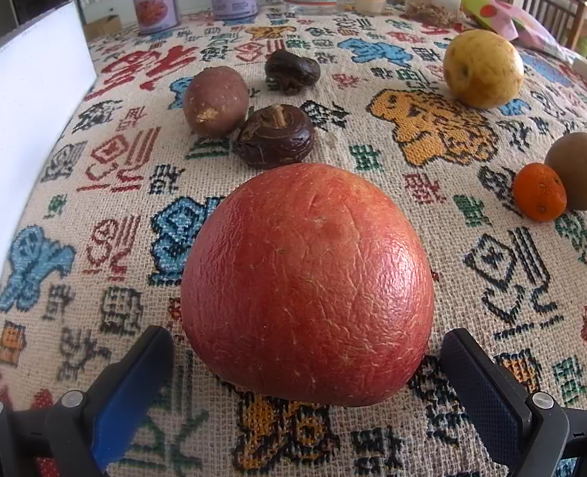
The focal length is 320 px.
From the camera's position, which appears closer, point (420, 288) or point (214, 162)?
point (420, 288)

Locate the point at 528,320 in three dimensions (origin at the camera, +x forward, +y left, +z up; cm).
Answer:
(10.8, -10.1, -3.5)

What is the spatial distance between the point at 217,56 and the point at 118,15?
9.093 feet

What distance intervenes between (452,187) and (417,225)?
0.120 ft

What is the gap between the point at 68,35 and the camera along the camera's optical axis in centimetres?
19.9

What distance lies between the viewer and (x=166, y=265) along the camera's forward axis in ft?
0.436

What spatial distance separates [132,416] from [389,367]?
0.233 ft

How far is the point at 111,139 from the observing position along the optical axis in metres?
0.195

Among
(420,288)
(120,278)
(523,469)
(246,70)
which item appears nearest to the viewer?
(523,469)

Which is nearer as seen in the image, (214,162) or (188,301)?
(188,301)

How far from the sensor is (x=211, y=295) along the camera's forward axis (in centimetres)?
7.3

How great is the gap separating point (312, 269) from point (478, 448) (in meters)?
0.091

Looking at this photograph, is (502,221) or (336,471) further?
(502,221)

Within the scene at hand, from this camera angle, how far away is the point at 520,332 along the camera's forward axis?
10.5cm

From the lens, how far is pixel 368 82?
0.225 m

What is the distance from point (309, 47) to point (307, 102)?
11.4 cm

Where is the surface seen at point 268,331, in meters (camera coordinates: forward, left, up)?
(0.067, 0.005, -0.020)

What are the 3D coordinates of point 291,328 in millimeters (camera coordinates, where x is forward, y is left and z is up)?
(66, 1, -19)

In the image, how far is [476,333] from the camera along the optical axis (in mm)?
107

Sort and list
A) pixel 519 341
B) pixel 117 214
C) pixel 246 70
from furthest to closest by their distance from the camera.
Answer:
1. pixel 246 70
2. pixel 117 214
3. pixel 519 341

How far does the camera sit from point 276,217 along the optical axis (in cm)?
7.3

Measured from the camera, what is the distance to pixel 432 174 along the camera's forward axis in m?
0.162

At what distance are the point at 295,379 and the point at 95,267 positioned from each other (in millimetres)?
116
